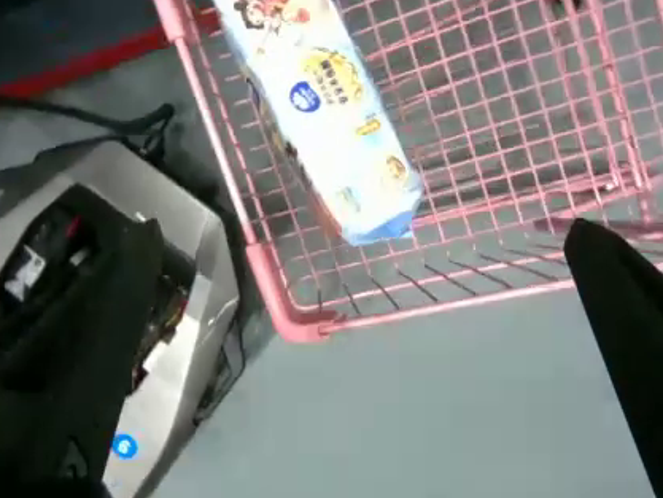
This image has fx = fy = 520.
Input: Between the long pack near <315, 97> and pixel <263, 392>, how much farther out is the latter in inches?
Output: 25.3
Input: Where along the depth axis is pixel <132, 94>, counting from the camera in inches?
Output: 40.0
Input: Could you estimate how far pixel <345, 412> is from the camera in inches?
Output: 39.5
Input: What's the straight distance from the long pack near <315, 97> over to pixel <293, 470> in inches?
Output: 33.8
